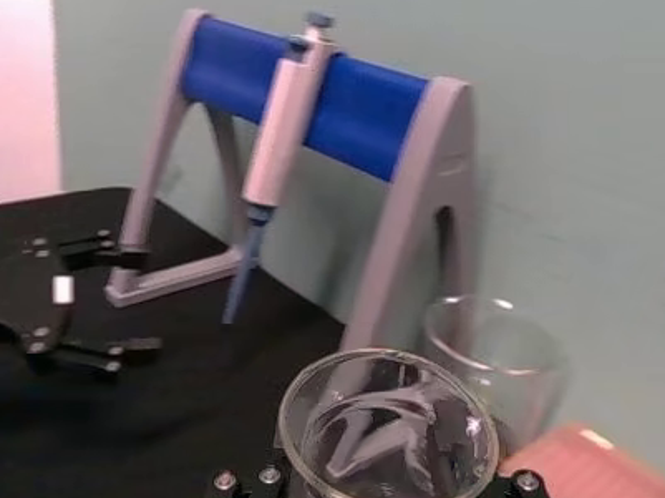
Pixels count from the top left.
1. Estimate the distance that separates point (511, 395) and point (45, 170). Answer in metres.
0.946 m.
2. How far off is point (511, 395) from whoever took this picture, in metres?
0.407 m.
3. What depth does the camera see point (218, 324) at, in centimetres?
61.3 cm.
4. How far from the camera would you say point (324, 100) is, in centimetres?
45.3 cm.
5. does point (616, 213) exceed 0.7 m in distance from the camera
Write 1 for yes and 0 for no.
0
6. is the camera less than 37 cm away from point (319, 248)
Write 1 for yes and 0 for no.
0
